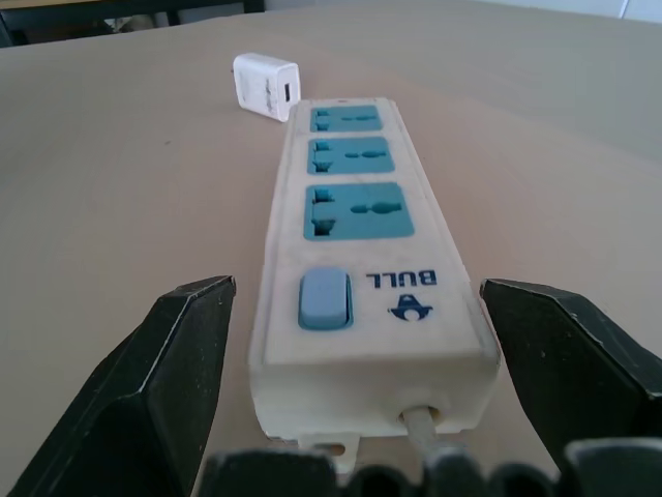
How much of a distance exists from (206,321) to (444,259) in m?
0.060

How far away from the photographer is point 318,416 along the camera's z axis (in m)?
0.096

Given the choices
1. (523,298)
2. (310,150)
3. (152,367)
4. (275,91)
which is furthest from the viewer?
(275,91)

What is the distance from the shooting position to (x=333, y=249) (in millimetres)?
109

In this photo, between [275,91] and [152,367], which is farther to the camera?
[275,91]

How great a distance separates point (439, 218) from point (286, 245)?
0.046 m

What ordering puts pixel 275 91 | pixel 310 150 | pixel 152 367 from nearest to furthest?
pixel 152 367 < pixel 310 150 < pixel 275 91

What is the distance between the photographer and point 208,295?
8.6 cm

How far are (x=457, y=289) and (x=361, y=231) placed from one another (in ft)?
0.103

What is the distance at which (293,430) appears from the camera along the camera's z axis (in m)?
0.096

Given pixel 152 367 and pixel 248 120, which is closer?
pixel 152 367

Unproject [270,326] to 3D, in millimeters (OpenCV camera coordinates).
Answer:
(-12, 18, 91)

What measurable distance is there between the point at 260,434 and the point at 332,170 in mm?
88

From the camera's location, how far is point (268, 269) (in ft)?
0.345

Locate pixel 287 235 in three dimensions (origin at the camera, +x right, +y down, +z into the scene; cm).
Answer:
(-1.1, -0.3, 11.5)

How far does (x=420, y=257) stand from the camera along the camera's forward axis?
106mm

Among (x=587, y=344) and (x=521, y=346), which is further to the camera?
(x=521, y=346)

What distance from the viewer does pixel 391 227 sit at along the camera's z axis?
116 mm

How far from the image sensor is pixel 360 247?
10.9 cm

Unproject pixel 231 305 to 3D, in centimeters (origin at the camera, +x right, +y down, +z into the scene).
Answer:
(-2.3, 1.4, 10.1)

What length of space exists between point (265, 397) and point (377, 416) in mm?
27

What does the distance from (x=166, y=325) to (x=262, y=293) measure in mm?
33

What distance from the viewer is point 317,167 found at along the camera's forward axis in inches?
5.95
